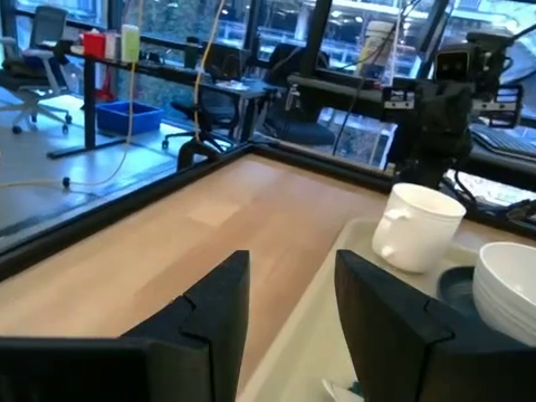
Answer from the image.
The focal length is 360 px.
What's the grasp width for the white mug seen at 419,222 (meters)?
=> 0.083 m
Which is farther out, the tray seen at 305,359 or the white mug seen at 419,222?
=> the white mug
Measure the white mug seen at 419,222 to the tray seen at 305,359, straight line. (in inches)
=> 8.5 in
